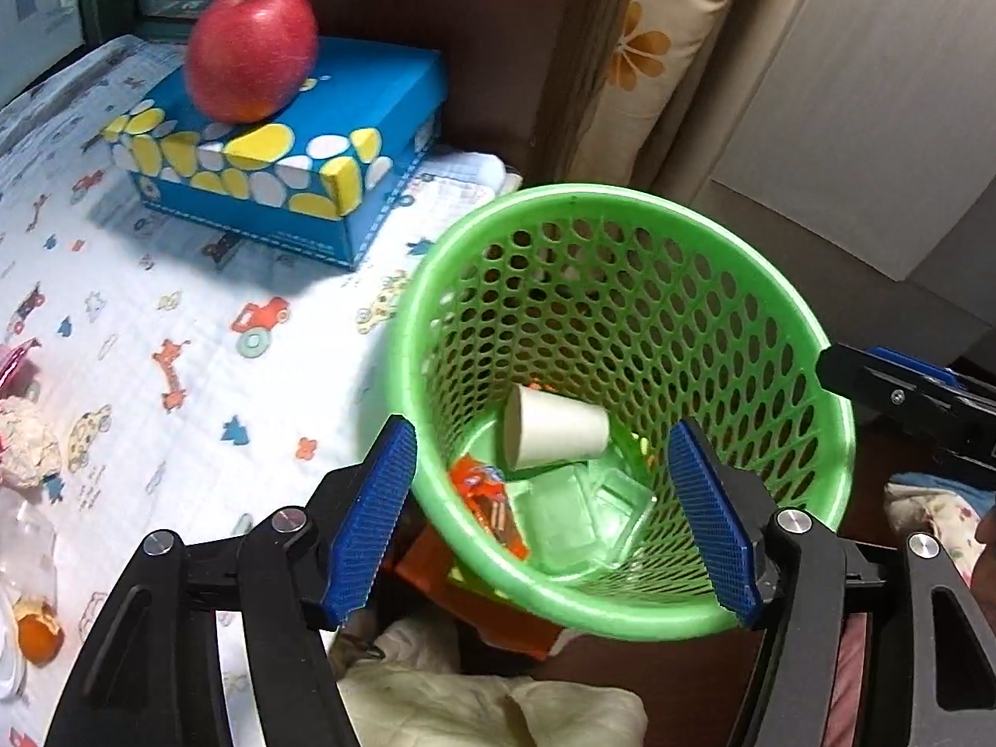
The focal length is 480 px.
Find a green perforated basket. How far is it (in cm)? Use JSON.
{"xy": [579, 193], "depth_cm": 30.4}
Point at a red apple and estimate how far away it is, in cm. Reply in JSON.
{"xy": [252, 49], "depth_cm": 19.5}
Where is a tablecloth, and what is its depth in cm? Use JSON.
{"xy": [151, 306], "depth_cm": 24.2}
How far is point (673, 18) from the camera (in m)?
0.51
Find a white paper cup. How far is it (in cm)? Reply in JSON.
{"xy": [555, 426], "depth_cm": 39.9}
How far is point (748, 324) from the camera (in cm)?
32.1
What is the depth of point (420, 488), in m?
0.17
